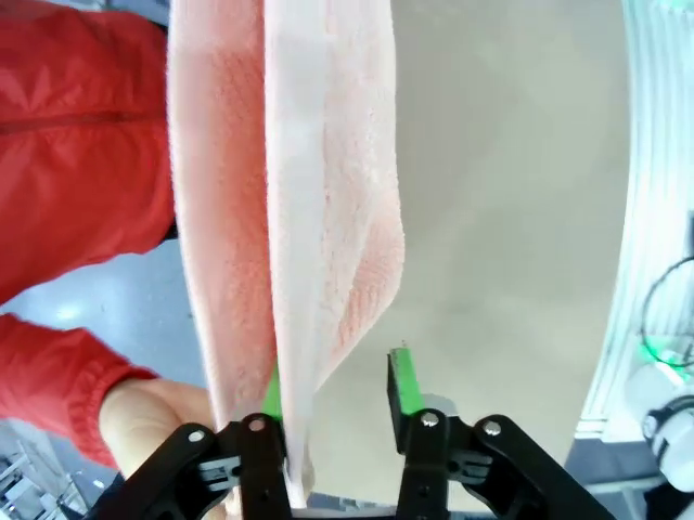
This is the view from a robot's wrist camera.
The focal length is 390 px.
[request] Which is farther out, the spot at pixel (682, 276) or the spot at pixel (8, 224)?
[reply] spot at pixel (682, 276)
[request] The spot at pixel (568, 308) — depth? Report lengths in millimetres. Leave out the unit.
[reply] 455
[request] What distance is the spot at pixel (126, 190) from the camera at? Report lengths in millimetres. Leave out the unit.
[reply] 479
